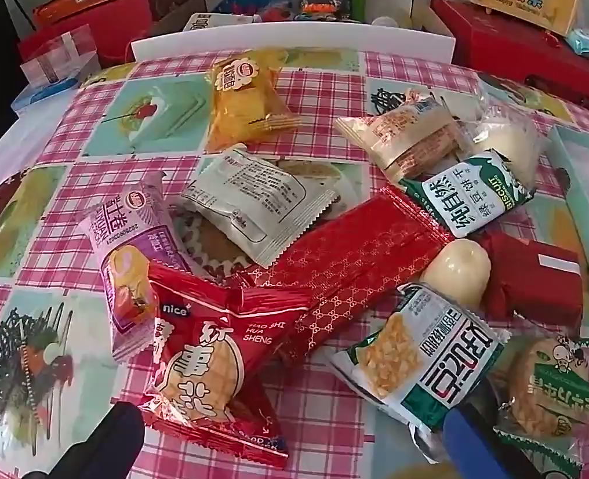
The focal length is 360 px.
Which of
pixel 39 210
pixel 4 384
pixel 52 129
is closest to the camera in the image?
pixel 4 384

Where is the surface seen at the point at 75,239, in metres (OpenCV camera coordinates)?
(-0.155, -0.006, 0.219)

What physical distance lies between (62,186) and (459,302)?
0.995 ft

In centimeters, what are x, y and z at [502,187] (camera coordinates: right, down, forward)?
(12.5, -3.7, 19.0)

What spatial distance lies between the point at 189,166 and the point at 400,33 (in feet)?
0.961

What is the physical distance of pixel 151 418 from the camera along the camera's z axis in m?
0.136

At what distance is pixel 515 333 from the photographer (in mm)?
166

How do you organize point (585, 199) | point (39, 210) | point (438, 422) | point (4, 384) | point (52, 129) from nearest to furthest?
point (438, 422)
point (4, 384)
point (585, 199)
point (39, 210)
point (52, 129)

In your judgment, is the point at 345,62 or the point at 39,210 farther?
the point at 345,62

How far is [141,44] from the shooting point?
1.287ft

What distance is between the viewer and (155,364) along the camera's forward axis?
119 millimetres

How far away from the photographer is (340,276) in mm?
179

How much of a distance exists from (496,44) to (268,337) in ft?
1.613

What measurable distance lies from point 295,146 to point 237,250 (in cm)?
10.2

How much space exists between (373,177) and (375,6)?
1.745ft

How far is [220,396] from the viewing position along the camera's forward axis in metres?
0.111

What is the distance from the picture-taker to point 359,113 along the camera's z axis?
0.287 metres

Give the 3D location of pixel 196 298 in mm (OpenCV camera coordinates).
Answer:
(-39, 23, 137)

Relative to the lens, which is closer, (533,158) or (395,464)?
(395,464)

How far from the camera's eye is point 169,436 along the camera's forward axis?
0.457 feet

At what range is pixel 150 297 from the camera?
15.9 centimetres

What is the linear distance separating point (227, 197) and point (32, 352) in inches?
6.10

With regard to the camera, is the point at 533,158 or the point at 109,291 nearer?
the point at 109,291
